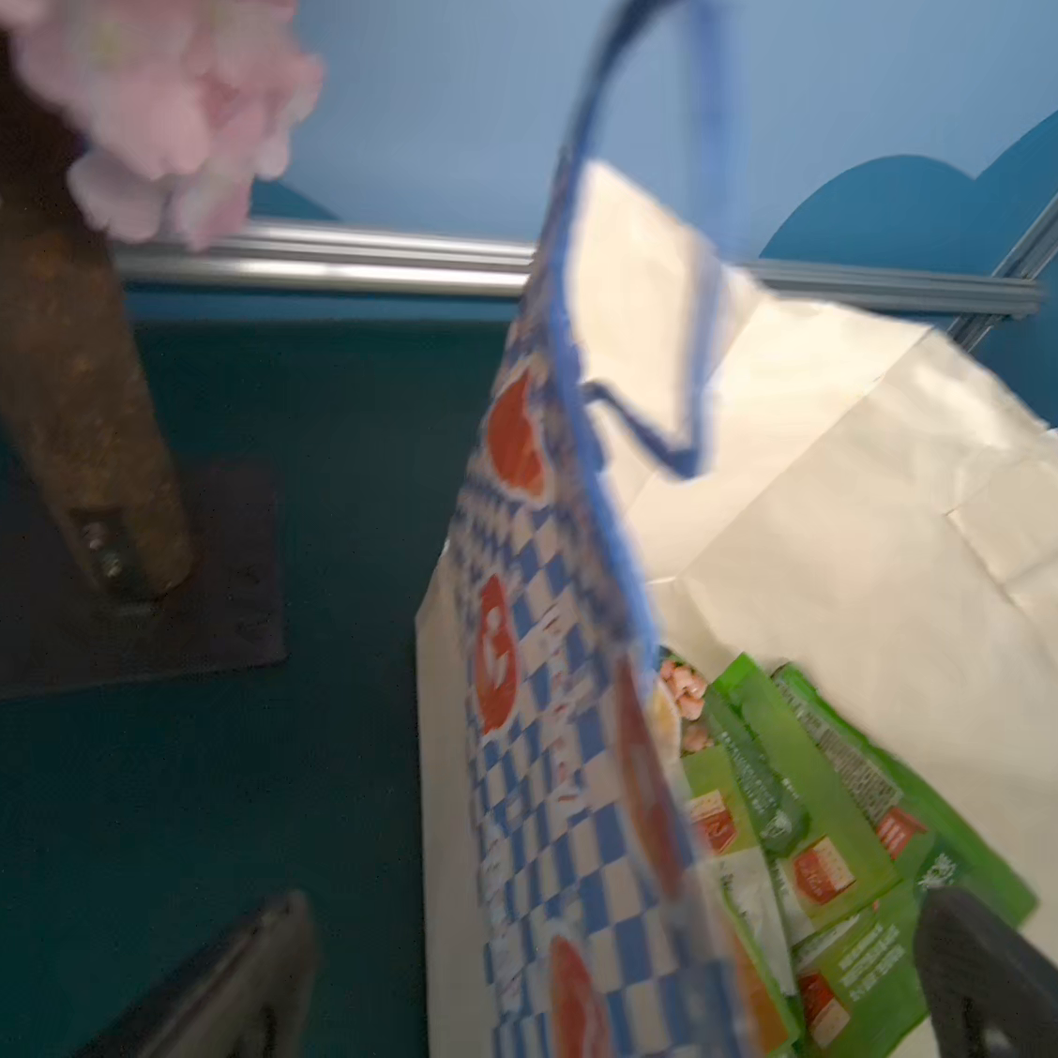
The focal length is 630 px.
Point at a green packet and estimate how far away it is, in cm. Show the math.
Position in the image: (940, 853)
Opposite edges: (870, 826), (919, 777)
Apparent span = √((919 − 870)² + (826 − 777)²) = 69 px
True span ≈ 3.3 cm
Depth = focal length × true span ÷ apparent span = 630 × 3.3 ÷ 69 = 30.1 cm
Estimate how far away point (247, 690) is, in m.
0.340
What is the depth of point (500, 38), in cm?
41.9
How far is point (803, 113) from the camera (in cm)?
54.3
